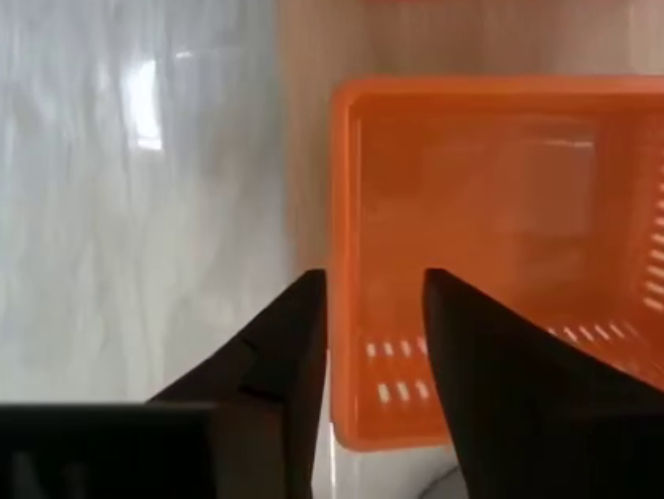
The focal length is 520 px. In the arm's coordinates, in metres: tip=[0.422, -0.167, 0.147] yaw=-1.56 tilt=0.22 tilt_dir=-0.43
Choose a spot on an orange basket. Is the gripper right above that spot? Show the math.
Orange basket: at (556, 245)
Going straight down, the gripper lands at: (334, 203)
Gap right in the image: about 0.100 m
Gap up in the image: about -0.017 m
Image right, in the arm's axes = (cos(yaw), sin(yaw)) = (cos(-1.56), sin(-1.56)) = (0.011, -1.000)
Image up, in the arm's axes = (-sin(yaw), cos(yaw)) = (1.000, 0.011)
Move = gap right * image right + gap up * image up = 0.100 * (0.011, -1.000) + (-0.017) * (1.000, 0.011) = (-0.016, -0.100) m
Goal = tip + move = (0.422, -0.167) + (-0.016, -0.100) = (0.406, -0.267) m
Distance to move = sqrt((-0.016)^2 + (-0.100)^2) = 0.101 m
Lined up (within 0.02 m)? 0.101 >= 0.02, so no
